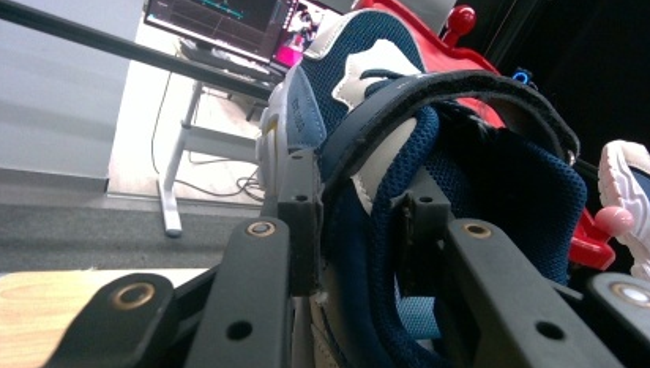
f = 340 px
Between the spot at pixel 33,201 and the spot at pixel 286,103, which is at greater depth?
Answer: It would be the spot at pixel 33,201.
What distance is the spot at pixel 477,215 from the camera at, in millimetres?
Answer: I'd estimate 128 mm.
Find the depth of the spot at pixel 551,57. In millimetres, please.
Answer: Looks like 1359 mm.
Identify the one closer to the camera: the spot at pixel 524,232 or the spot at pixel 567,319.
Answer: The spot at pixel 567,319 is closer to the camera.
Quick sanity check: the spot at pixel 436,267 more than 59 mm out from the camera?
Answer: yep
